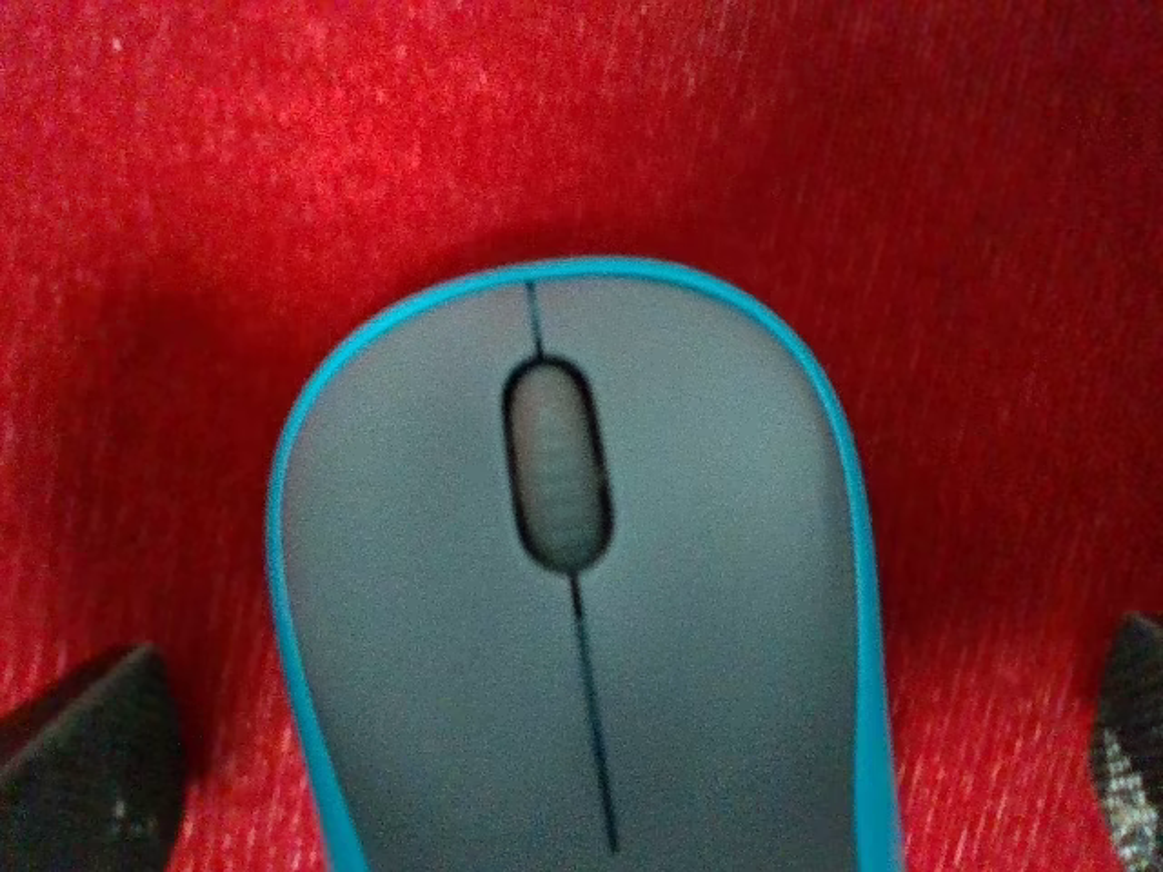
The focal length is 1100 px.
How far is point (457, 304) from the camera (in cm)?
10.3
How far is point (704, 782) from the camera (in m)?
0.094
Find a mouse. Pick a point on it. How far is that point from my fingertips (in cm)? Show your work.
Where the fingertips would meet: pixel (622, 711), depth: about 12.4 cm
Mouse: pixel (571, 562), depth: about 9.7 cm
Forward = object depth - fingertip depth = 9.7 - 12.4 = -2.7 cm
Right of the fingertips: about -0.5 cm
Down from the fingertips: about -2.0 cm
Distance = sqrt(forward^2 + right^2 + down^2) = sqrt((-2.7)^2 + (-0.5)^2 + (-2.0)^2) = 3.4 cm
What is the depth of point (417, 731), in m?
0.095
